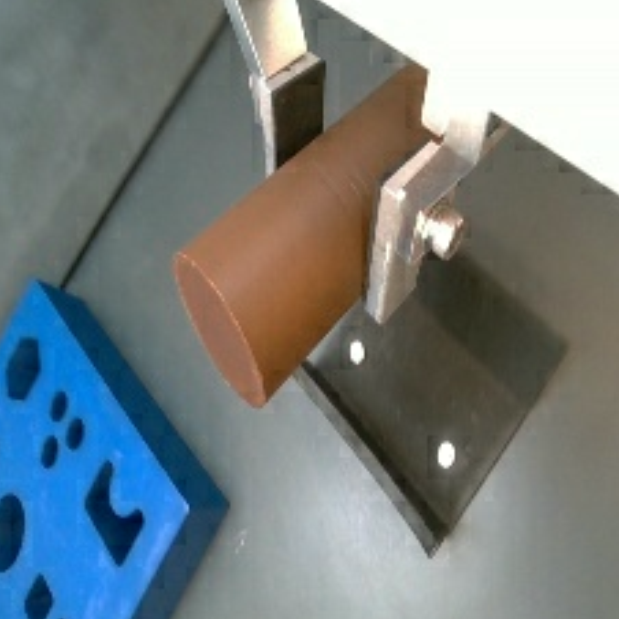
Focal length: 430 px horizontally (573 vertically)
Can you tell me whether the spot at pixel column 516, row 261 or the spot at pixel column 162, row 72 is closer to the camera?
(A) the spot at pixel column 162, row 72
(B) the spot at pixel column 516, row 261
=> (B)
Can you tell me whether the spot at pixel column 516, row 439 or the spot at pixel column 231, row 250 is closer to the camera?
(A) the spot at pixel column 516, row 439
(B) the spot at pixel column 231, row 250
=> (B)
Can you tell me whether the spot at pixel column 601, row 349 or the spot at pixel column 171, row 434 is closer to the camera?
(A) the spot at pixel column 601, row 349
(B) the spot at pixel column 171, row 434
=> (A)
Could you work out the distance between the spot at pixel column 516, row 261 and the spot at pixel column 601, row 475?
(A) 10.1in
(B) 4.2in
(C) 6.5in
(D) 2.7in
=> (B)
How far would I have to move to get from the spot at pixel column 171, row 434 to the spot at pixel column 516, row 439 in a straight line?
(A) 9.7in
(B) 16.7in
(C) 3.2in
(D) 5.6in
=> (A)
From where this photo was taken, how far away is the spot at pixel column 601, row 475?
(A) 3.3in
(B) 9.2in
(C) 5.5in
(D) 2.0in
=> (B)
